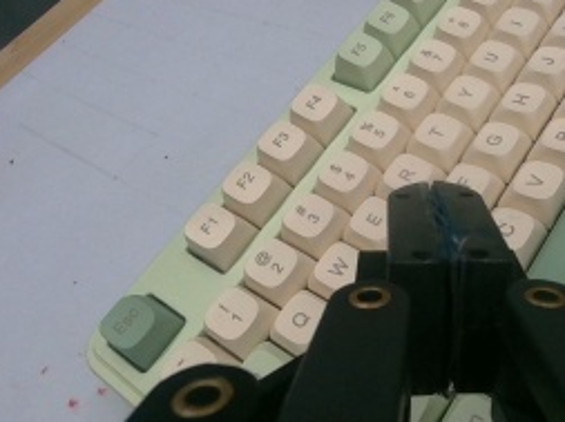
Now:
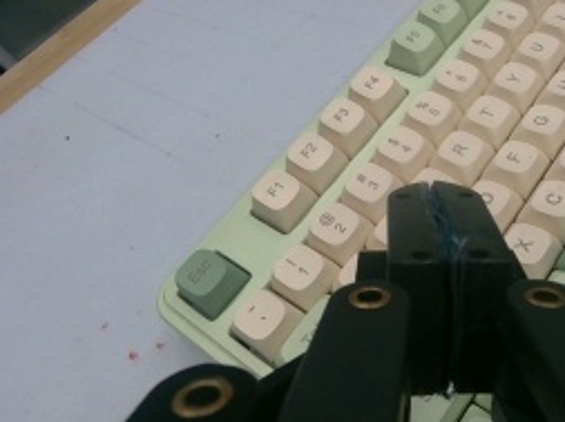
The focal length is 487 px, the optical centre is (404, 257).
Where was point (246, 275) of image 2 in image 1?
[180, 321]
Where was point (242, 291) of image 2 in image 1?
[174, 339]
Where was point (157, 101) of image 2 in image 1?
[105, 120]
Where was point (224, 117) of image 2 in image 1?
[173, 136]
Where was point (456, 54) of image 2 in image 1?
[405, 68]
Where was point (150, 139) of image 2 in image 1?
[97, 162]
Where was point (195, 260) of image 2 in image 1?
[121, 307]
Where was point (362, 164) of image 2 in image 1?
[304, 194]
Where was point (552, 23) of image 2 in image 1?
[508, 30]
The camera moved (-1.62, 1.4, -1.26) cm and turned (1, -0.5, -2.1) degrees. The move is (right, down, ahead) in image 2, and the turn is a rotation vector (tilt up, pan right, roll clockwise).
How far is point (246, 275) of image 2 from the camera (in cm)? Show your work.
In image 1: (180, 321)
Lens distortion: small
Without the rotation = (180, 321) rotated by (-1, 0.5, 2.1) degrees = (182, 321)
Parallax in x = 182 − 246 = -64 px
Pixels from centre = 182 − 404 = -222 px
Depth = (focal length × move right − pixels from centre × move ahead) ÷ parallax = (487 × (-1.62) − (-222) × (-1.26)) ÷ (-64) = (-788.94 − 279.72) ÷ (-64) = -1068.66 ÷ (-64) = 16.7 cm
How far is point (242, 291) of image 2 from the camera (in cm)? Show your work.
In image 1: (174, 339)
Lens distortion: small
Without the rotation = (174, 339) rotated by (-1, 0.5, 2.1) degrees = (176, 339)
Parallax in x = 176 − 242 = -66 px
Pixels from centre = 176 − 404 = -228 px
Depth = (focal length × move right − pixels from centre × move ahead) ÷ parallax = (487 × (-1.62) − (-228) × (-1.26)) ÷ (-66) = (-788.94 − 287.28) ÷ (-66) = -1076.22 ÷ (-66) = 16.3 cm
